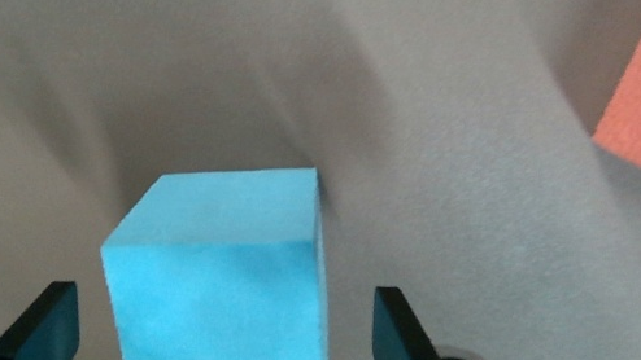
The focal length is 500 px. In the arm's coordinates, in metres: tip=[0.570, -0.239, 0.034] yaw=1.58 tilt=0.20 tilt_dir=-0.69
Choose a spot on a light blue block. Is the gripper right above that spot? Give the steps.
Light blue block: at (222, 319)
Spot straight below the gripper: (226, 311)
Offset right in the picture ≈ 0.003 m
Offset up in the picture ≈ 0.011 m
Picture right, in the arm's axes = (cos(yaw), sin(yaw)) = (cos(1.58), sin(1.58)) = (-0.009, 1.000)
Picture up, in the arm's axes = (-sin(yaw), cos(yaw)) = (-1.000, -0.009)
Move = offset right * picture right + offset up * picture up = 0.003 * (-0.009, 1.000) + 0.011 * (-1.000, -0.009) = (-0.011, 0.003) m
New position = tip + move = (0.570, -0.239) + (-0.011, 0.003) = (0.559, -0.236) m
Distance to move = sqrt((-0.011)^2 + 0.003^2) = 0.011 m
Lined up (within 0.02 m)? 0.011 < 0.02, so yes
